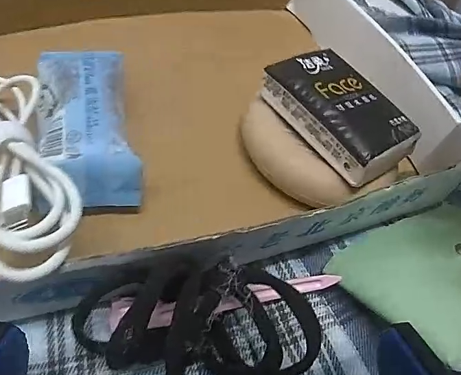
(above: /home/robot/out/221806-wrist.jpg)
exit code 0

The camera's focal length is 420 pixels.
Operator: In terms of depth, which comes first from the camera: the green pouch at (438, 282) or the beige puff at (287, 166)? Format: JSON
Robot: {"value": "green pouch"}
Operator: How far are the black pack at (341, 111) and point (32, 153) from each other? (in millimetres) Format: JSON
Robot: {"value_mm": 120}
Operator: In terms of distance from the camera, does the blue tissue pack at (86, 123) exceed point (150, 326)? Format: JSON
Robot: {"value": true}
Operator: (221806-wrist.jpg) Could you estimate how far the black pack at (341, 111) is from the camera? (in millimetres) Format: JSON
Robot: {"value_mm": 169}
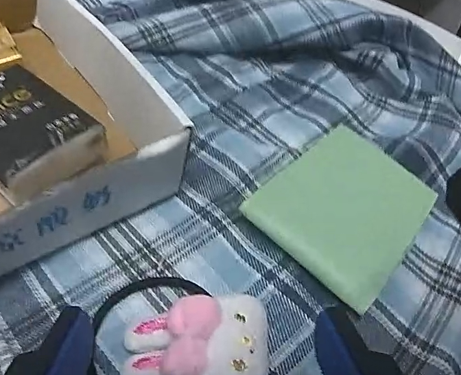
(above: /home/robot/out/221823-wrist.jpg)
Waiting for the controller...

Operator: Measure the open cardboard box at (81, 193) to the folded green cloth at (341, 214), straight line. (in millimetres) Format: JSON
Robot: {"value_mm": 115}
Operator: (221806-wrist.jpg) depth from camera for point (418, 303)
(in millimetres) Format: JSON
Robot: {"value_mm": 140}
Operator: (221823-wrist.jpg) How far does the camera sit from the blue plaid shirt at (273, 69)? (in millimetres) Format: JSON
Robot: {"value_mm": 284}
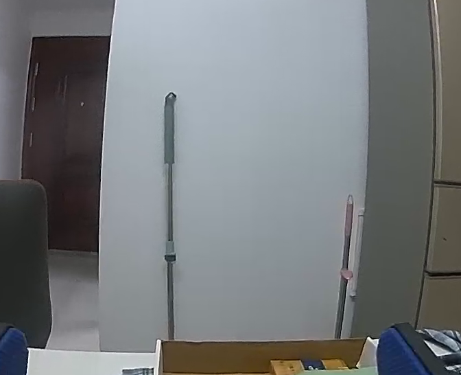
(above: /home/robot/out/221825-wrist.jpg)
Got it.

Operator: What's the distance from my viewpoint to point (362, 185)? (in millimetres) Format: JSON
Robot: {"value_mm": 1530}
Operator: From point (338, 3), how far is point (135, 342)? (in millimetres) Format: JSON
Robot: {"value_mm": 1483}
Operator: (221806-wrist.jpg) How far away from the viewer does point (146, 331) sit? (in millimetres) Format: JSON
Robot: {"value_mm": 125}
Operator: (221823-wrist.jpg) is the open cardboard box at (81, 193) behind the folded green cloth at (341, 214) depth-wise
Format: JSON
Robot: {"value": false}
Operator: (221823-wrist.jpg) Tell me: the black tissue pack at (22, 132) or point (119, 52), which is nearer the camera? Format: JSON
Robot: {"value": "black tissue pack at (22, 132)"}
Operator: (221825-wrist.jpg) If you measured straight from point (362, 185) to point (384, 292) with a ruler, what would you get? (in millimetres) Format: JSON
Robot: {"value_mm": 422}
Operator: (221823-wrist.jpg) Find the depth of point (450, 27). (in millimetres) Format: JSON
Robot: {"value_mm": 2172}
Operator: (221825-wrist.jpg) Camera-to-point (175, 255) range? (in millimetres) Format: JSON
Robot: {"value_mm": 1441}
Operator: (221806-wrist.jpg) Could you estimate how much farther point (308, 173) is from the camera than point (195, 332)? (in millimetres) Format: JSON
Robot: {"value_mm": 60}
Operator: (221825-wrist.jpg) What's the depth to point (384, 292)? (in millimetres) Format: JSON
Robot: {"value_mm": 1302}
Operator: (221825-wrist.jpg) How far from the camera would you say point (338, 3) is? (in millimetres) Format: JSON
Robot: {"value_mm": 1484}
